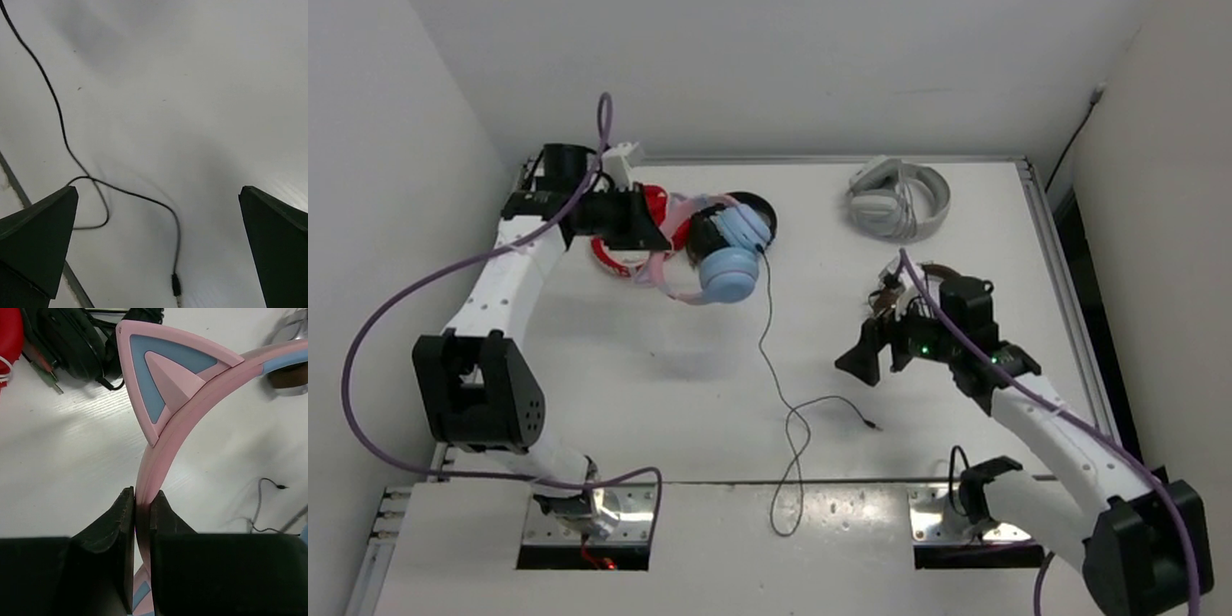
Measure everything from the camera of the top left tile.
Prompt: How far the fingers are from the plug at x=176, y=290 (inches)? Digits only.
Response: 6.5

